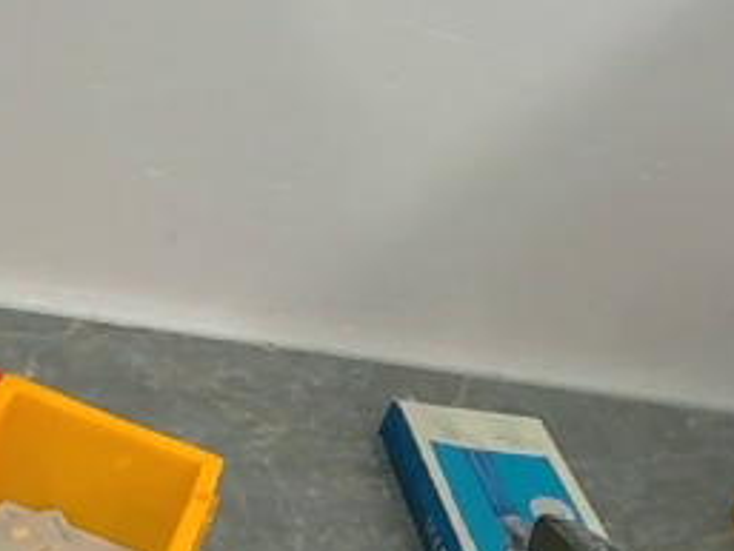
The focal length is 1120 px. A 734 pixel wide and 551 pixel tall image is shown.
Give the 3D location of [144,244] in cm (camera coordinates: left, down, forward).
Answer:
(15.6, -2.2, 78.0)

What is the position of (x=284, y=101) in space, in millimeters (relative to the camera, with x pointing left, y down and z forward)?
(57, -114, 758)

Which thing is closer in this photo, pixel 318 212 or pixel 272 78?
pixel 272 78

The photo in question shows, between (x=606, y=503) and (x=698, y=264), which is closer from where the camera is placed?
(x=606, y=503)

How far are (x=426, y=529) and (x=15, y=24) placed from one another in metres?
0.395

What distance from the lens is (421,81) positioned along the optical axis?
0.783 m

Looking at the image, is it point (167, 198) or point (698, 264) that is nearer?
point (167, 198)

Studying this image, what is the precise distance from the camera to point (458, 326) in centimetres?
90.2

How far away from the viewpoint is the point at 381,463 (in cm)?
73.6

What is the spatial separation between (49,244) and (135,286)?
0.070 metres

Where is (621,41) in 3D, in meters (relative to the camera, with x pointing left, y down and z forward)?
(-0.170, -0.157, 0.814)

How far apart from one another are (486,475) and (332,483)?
3.87 inches

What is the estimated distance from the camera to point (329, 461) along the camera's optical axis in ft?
2.358

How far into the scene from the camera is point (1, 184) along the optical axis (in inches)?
28.55

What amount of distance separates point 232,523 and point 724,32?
489 millimetres

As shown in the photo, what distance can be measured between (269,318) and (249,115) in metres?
0.164

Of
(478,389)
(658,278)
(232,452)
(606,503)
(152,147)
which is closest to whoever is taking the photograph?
(232,452)

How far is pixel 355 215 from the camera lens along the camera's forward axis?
2.693 ft

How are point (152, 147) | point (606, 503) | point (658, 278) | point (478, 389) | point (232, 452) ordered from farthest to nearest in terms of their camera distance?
point (658, 278)
point (478, 389)
point (606, 503)
point (152, 147)
point (232, 452)

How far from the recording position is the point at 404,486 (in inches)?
28.17

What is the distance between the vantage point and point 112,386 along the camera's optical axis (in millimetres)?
703

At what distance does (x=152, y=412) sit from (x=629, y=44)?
0.412 m

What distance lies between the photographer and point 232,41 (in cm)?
72.7
